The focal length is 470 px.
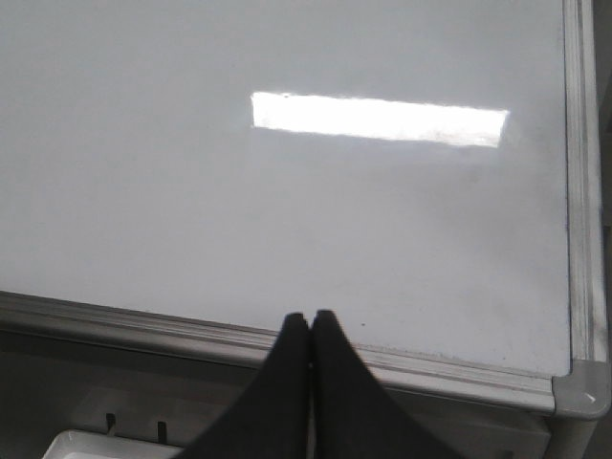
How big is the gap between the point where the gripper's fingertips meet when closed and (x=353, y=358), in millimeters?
30

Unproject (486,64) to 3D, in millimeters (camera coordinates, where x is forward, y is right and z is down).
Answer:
(323, 121, -106)

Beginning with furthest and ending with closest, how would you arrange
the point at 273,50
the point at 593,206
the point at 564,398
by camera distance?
1. the point at 273,50
2. the point at 593,206
3. the point at 564,398

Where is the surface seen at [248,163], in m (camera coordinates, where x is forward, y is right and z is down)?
(0.306, -0.040, -0.037)

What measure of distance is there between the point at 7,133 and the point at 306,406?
0.32m

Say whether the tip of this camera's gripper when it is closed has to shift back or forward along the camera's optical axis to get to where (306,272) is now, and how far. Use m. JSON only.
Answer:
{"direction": "forward", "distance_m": 0.167}

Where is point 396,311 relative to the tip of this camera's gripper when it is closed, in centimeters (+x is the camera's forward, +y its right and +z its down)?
(16.0, 5.0, 2.2)

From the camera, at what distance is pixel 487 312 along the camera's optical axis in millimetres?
276

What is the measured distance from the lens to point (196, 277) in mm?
285

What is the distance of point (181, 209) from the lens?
297mm

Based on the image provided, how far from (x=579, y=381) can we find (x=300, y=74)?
253mm

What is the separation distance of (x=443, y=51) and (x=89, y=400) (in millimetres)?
354

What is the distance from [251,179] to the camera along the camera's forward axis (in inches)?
11.91

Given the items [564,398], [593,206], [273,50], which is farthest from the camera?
[273,50]

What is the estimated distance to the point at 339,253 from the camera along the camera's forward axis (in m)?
0.29

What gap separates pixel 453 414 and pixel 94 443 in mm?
281

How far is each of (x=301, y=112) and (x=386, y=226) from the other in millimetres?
96

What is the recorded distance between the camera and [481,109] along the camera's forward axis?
0.31 m

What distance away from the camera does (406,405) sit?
27.2 centimetres

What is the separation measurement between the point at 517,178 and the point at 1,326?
326 mm

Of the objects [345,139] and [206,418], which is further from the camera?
[206,418]

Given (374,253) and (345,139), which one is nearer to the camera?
(374,253)

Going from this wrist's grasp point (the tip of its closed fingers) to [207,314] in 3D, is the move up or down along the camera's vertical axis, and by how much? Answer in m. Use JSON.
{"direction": "down", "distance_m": 0.024}

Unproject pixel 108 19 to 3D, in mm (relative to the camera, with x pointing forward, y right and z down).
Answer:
(338, -144, -143)

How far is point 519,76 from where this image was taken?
12.59 inches

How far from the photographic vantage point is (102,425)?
37.0 cm

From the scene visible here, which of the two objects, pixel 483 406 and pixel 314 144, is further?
pixel 314 144
